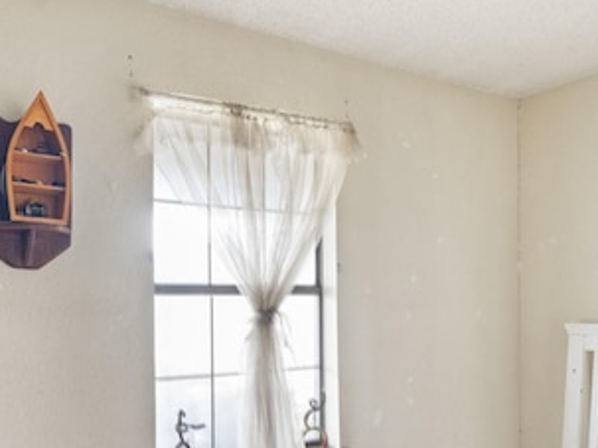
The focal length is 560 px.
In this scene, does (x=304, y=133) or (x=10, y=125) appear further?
(x=304, y=133)

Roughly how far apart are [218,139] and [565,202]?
204 centimetres

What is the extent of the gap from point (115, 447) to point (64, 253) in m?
0.76

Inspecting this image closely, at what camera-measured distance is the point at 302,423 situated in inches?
100

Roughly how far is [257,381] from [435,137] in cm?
171

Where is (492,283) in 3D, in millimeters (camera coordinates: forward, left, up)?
(3337, -1119, -363)

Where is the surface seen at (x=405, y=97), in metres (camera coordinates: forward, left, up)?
(3.10, -0.55, 0.64)

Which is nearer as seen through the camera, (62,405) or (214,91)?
(62,405)

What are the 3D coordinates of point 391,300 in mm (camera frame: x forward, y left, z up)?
(2888, -468, -407)

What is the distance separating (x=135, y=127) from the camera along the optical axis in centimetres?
225

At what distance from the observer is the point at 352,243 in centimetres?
279

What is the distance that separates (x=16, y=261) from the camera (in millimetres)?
1924

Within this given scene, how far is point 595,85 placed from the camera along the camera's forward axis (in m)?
3.24

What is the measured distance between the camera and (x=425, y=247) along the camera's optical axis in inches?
121

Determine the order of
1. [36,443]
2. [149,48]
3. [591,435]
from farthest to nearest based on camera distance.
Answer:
1. [591,435]
2. [149,48]
3. [36,443]

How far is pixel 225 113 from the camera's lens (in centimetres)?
246

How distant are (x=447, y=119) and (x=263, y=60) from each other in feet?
3.85

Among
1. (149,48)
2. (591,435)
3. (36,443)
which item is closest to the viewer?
(36,443)

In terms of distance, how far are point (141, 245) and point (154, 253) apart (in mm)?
113

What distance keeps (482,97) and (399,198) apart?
924mm

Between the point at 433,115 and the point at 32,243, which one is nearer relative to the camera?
the point at 32,243

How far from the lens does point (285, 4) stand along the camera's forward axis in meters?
2.42

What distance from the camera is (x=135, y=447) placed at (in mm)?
2073
